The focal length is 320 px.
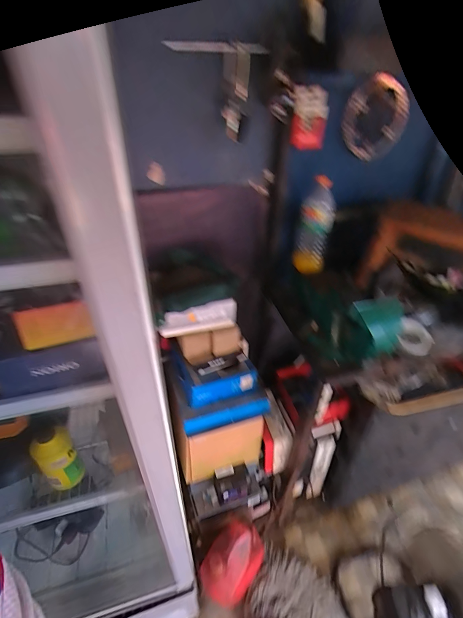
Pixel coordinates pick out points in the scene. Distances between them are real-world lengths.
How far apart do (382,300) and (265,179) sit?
0.445 metres

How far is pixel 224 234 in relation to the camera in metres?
0.987

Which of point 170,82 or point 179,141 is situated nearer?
point 170,82

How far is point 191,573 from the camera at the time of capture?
2.781 ft

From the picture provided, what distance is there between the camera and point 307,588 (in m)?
1.088

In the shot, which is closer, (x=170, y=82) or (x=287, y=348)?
(x=170, y=82)

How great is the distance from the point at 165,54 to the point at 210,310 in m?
0.521

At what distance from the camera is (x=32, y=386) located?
46.4cm

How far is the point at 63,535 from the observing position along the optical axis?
2.980 feet

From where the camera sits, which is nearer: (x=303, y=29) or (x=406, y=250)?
(x=303, y=29)

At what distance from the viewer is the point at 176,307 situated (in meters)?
0.796

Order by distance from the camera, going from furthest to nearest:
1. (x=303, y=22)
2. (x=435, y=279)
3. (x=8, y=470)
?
(x=435, y=279) > (x=8, y=470) > (x=303, y=22)

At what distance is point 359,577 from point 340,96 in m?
1.509

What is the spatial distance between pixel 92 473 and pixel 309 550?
83.6cm

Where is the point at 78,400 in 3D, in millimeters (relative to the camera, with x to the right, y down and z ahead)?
(-226, 135, 472)

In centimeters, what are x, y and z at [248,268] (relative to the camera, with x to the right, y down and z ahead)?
(5.5, -13.4, 105.2)

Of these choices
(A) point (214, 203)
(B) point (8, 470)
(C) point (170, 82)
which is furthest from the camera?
(A) point (214, 203)

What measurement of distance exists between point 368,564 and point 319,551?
170 mm

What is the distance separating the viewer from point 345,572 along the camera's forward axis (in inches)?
45.83

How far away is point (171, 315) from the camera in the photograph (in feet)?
2.634

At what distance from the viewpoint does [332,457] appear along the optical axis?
1.170 metres

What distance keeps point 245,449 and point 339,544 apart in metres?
0.578

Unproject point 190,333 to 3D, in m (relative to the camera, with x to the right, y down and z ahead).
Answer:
(-0.109, 0.066, 0.855)
